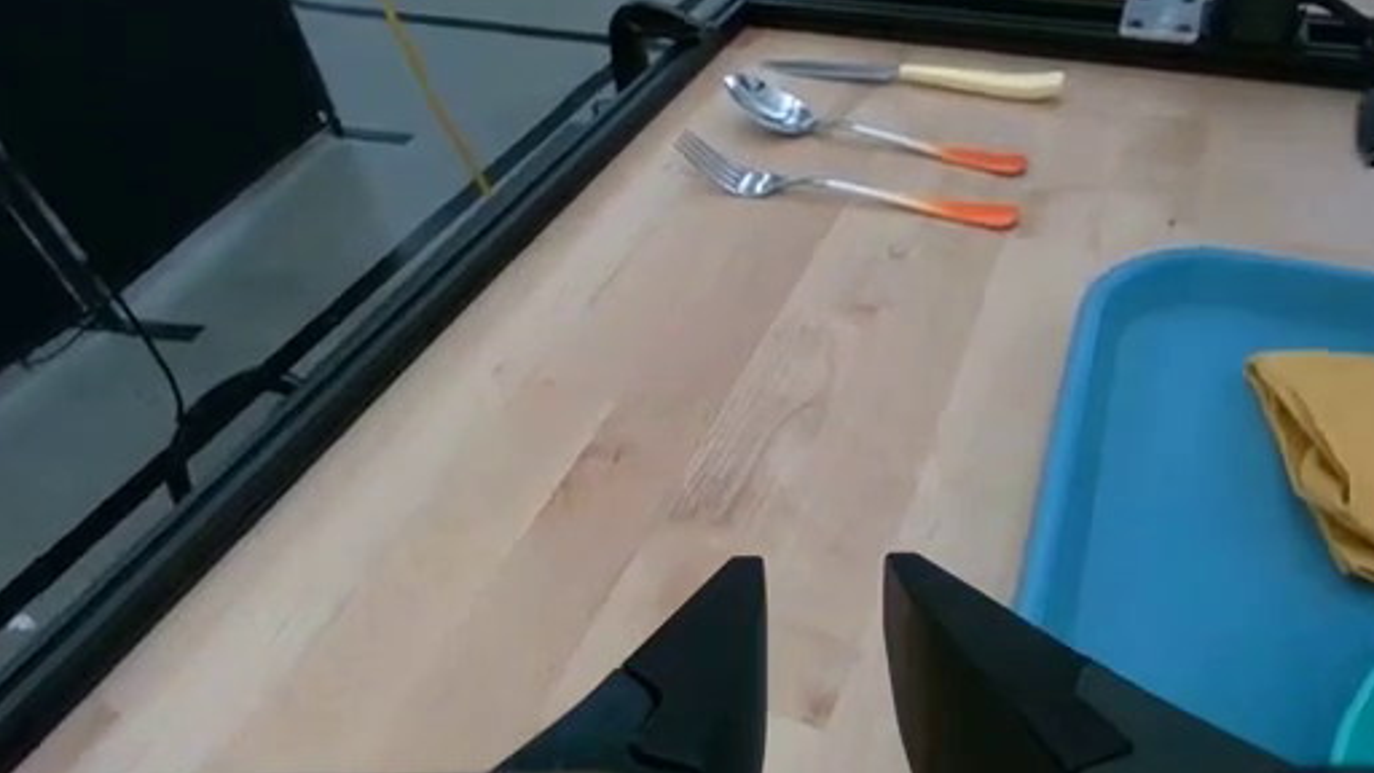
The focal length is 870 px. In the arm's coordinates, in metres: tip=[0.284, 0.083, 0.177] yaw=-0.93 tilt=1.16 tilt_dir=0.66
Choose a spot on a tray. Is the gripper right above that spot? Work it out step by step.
Tray: pixel (1157, 476)
Where the gripper would land: below the picture
Error right in the picture ≈ 0.155 m
Error up in the picture ≈ 0.178 m
Picture right, in the arm's axes = (cos(yaw), sin(yaw)) = (cos(-0.93), sin(-0.93)) = (0.598, -0.802)
Picture up, in the arm's axes = (-sin(yaw), cos(yaw)) = (0.802, 0.598)
Move = error right * picture right + error up * picture up = 0.155 * (0.598, -0.802) + 0.178 * (0.802, 0.598) = (0.235, -0.018) m
Goal = tip + move = (0.284, 0.083) + (0.235, -0.018) = (0.519, 0.065) m
Length of the move = sqrt(0.235^2 + (-0.018)^2) = 0.236 m
Lined up (within 0.02 m)? 0.236 >= 0.02, so no
